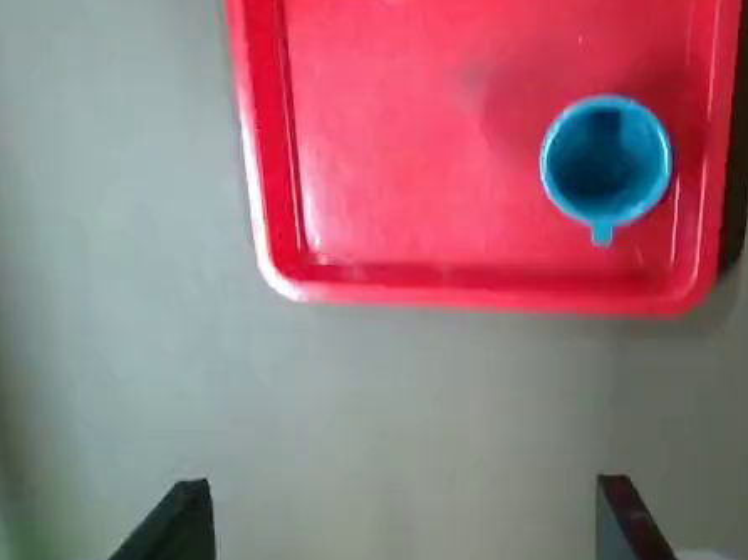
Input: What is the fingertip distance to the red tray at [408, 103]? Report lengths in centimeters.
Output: About 35.1 cm
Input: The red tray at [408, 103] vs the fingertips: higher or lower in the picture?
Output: Higher
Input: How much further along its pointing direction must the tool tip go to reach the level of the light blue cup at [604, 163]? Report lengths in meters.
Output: About 0.302 m
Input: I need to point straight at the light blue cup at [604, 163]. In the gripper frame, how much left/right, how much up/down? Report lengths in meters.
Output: 0.117 m to the right / 0.084 m up
